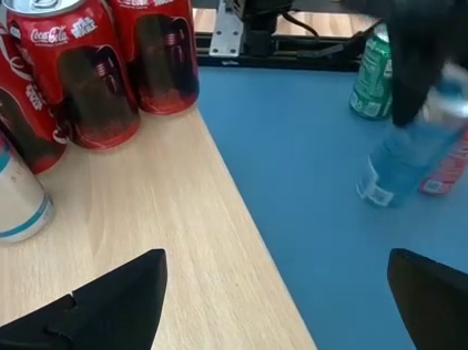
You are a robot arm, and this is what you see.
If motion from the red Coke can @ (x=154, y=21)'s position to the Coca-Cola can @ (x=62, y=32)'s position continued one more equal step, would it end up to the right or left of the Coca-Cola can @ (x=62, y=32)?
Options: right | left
left

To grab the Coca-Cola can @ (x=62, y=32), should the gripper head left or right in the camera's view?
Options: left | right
left

